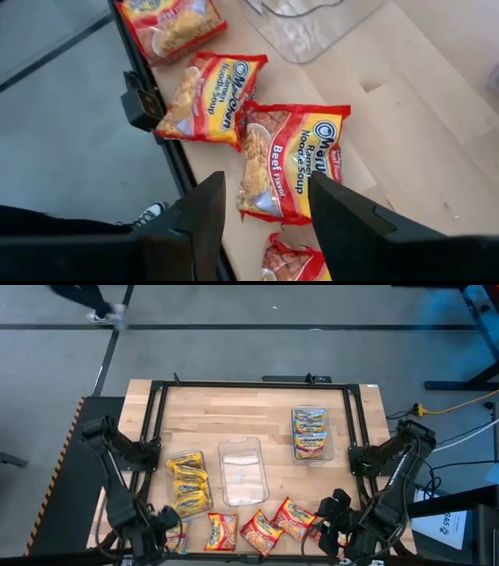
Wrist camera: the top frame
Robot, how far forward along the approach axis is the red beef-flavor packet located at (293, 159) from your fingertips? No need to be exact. 14 cm
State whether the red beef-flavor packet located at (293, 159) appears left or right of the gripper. right
